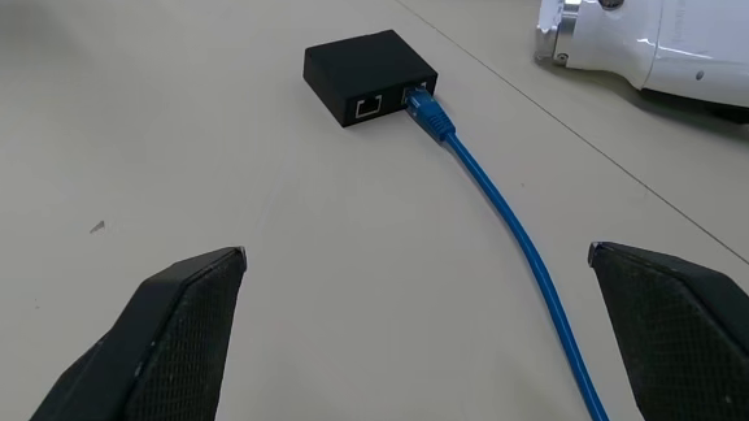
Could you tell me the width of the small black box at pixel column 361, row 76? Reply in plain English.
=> The real width of the small black box at pixel column 361, row 76 is roughly 6.0 cm.
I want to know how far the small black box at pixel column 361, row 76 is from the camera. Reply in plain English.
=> From the lens, the small black box at pixel column 361, row 76 is about 25.4 cm away.
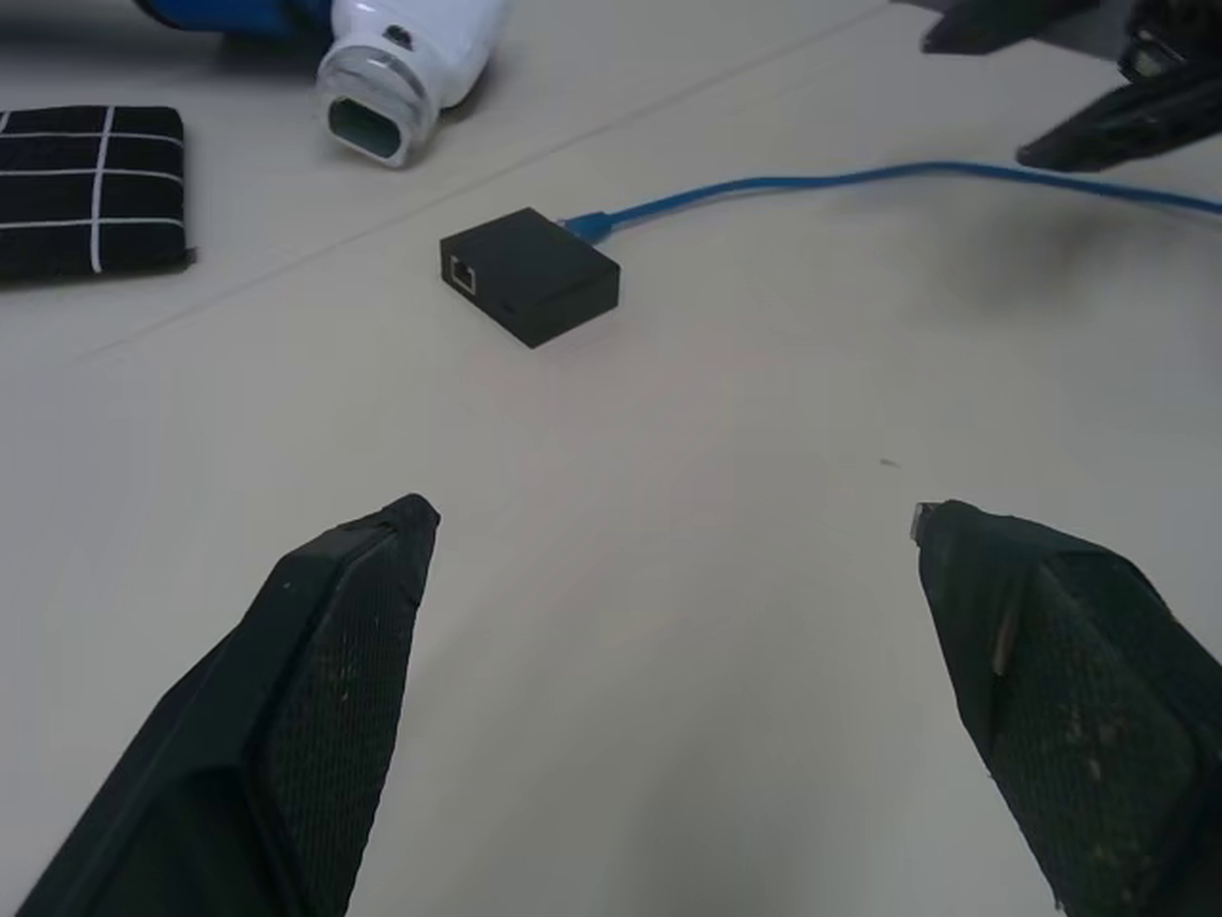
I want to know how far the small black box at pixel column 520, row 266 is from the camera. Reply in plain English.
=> From the lens, the small black box at pixel column 520, row 266 is about 27.3 cm away.
